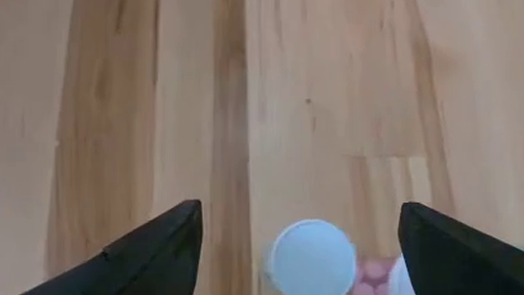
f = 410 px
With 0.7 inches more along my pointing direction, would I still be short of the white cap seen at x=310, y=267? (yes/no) No.
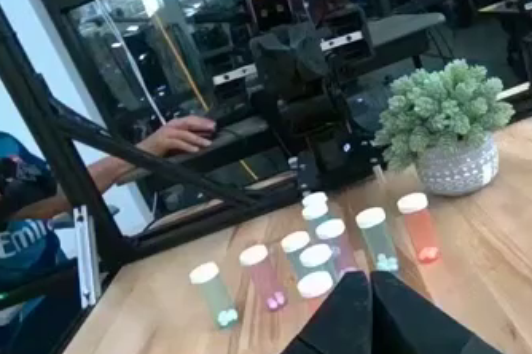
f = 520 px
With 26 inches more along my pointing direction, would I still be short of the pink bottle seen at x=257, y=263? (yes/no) No.
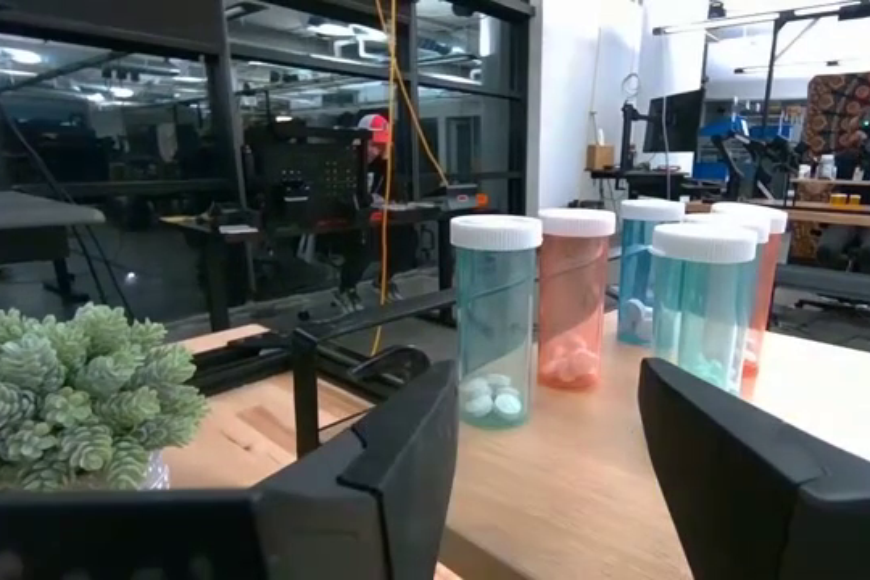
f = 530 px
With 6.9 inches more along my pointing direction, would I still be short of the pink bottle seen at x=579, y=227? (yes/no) No.
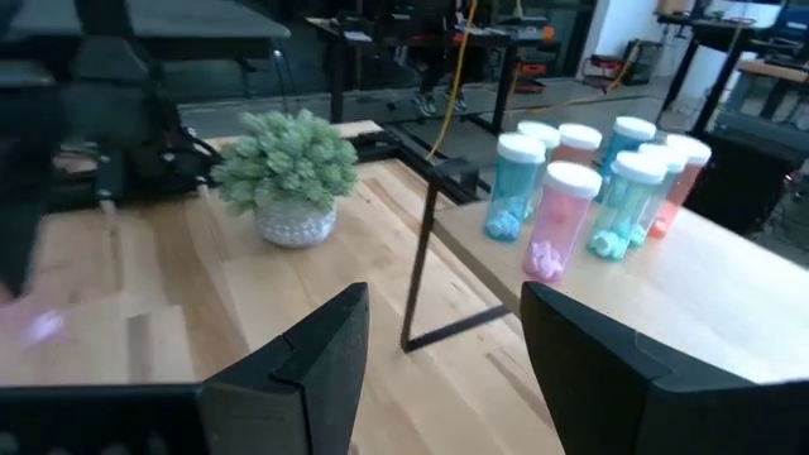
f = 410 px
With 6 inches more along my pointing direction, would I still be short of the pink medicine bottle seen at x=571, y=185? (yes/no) No.
